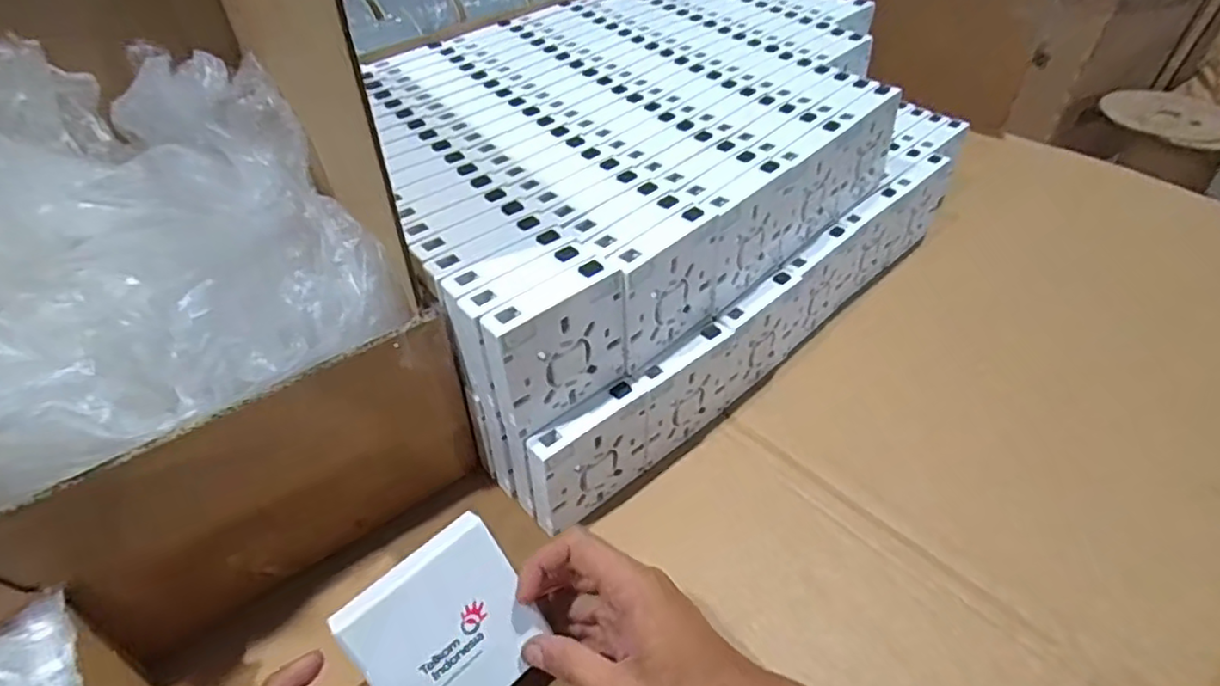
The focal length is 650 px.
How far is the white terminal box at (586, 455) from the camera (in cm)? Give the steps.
Edge pixels: (645, 377), (549, 534)
Actual size ≈ 12.3 cm
Size in the image = √((645 - 549)² + (534 - 377)²) = 184 px
Depth = focal length · actual size / size in the image = 650 · 12.3 / 184 = 43.5 cm
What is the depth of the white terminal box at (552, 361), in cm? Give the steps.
Edge pixels: (617, 268), (511, 443)
Actual size ≈ 12.2 cm
Size in the image = √((617 - 511)² + (443 - 268)²) = 205 px
Depth = focal length · actual size / size in the image = 650 · 12.2 / 205 = 38.7 cm
